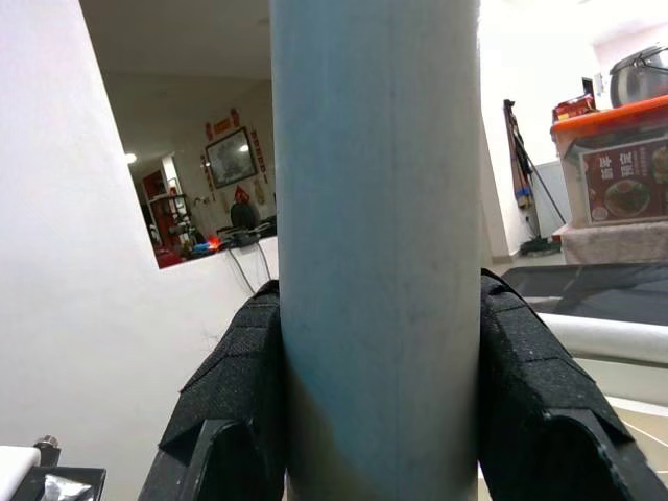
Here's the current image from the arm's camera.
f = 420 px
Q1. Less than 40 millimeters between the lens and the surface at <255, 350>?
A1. No

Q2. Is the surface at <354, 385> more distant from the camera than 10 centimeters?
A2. No

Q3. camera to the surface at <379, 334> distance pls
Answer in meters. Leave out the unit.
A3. 0.063

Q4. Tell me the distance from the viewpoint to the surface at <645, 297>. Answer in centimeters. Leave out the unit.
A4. 59.1

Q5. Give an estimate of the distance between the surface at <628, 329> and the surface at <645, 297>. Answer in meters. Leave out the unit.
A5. 0.242

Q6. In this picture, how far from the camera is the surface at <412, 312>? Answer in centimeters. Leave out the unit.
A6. 6.3

